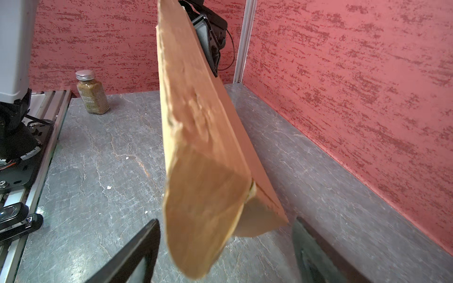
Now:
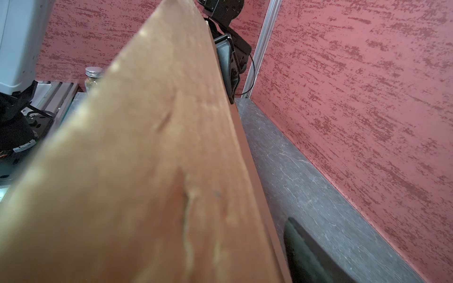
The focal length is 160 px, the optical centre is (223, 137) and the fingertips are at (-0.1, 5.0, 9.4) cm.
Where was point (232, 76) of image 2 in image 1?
[213, 52]
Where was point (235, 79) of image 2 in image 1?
[216, 54]
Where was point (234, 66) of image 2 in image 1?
[213, 43]
